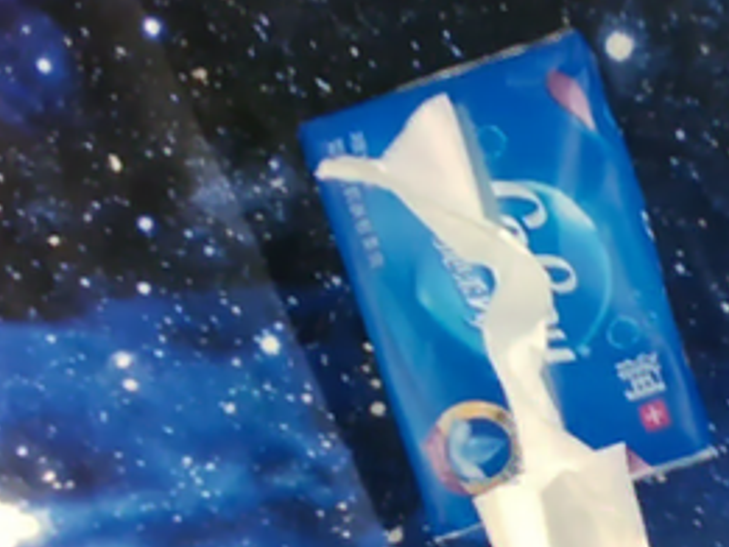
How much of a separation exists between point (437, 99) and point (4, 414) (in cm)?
19.7

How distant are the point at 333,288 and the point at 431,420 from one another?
7.1 centimetres

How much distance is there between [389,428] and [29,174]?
0.15 meters

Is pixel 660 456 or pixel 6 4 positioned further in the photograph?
pixel 6 4

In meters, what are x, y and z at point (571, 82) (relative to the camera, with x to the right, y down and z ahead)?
(0.063, -0.059, 0.384)

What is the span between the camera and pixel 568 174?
0.38 metres

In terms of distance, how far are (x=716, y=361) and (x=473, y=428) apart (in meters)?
0.10

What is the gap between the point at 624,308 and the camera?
383mm

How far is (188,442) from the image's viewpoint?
45.6 cm

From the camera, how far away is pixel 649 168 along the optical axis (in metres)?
0.43

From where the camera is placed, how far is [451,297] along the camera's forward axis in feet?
1.28

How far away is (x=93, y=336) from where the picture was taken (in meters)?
0.46

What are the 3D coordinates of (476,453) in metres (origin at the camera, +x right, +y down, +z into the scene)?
(0.035, 0.057, 0.395)

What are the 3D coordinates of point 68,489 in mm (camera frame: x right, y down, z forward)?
(-103, 77, 463)

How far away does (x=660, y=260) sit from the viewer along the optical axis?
427 mm

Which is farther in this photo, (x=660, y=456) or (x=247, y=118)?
(x=247, y=118)

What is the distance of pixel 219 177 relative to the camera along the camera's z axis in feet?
1.48

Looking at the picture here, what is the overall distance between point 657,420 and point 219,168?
17.5 cm

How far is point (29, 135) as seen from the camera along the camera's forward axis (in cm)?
46.0

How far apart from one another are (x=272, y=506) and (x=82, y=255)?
109 millimetres
